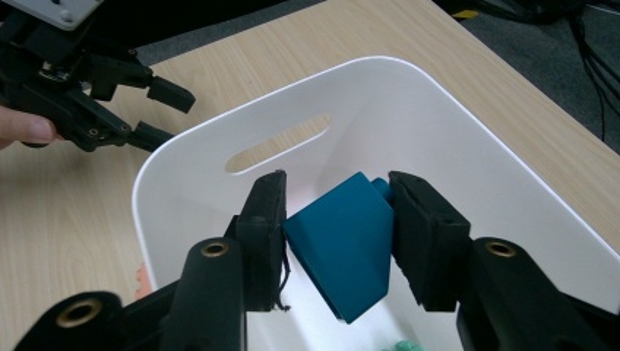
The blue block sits nine centimetres from the camera.
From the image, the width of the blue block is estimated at three centimetres.
